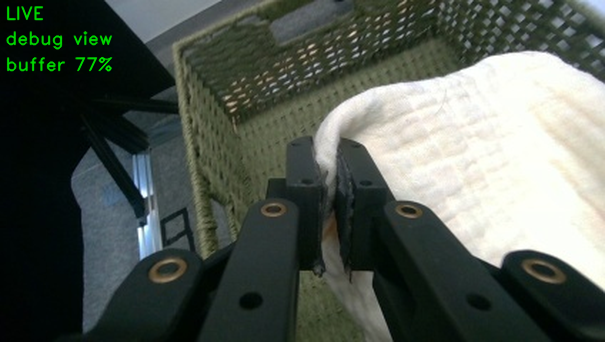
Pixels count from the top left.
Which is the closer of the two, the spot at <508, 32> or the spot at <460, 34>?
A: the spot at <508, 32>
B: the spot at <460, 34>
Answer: A
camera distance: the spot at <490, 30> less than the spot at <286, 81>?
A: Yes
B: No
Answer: A
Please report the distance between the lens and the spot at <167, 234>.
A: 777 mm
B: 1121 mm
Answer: B
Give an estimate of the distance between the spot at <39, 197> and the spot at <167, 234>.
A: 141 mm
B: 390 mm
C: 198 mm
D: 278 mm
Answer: B
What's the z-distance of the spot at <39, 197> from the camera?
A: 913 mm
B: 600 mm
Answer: A
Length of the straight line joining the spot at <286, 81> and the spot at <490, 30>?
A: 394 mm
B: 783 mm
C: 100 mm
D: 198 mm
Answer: D
